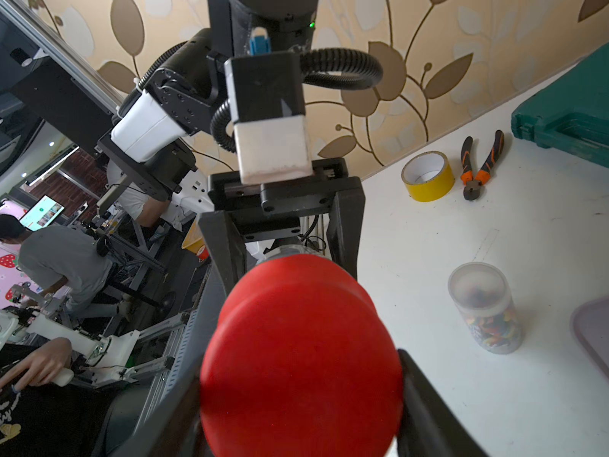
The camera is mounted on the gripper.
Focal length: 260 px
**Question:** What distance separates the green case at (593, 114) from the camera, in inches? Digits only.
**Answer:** 15.1

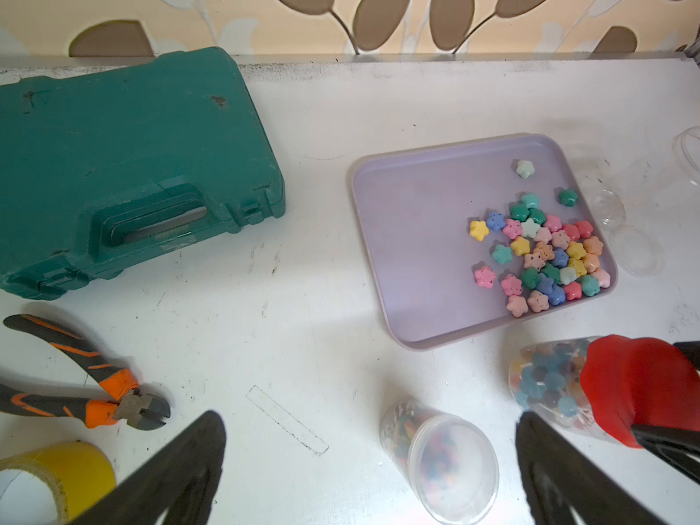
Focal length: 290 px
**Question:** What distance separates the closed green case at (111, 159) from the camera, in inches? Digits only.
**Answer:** 11.2

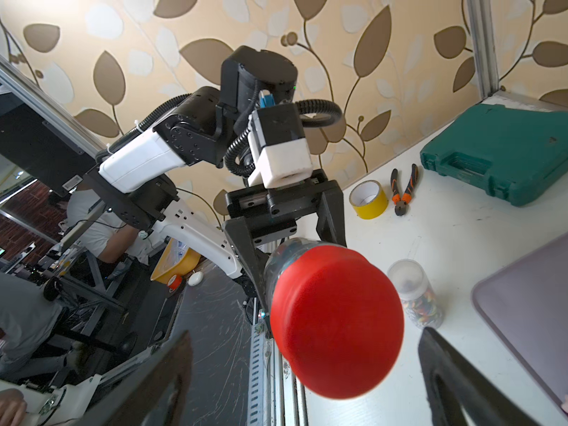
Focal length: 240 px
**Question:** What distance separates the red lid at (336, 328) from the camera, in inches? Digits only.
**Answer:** 4.1

